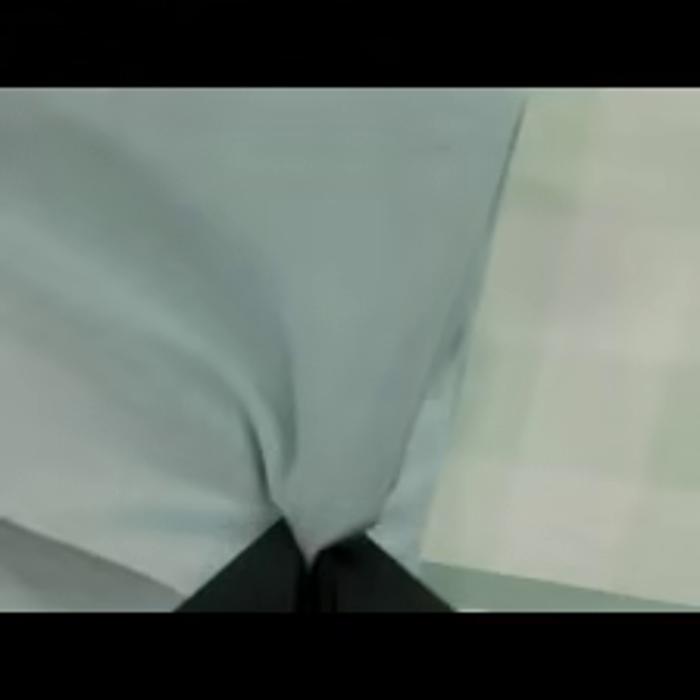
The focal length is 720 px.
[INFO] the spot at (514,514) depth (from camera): 24.4 cm.
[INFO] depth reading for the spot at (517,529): 24.5 cm.
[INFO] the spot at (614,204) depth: 22.2 cm.
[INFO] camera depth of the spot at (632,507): 23.9 cm.
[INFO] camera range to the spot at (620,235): 22.4 cm.
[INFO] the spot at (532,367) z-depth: 23.4 cm.
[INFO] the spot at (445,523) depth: 24.7 cm.
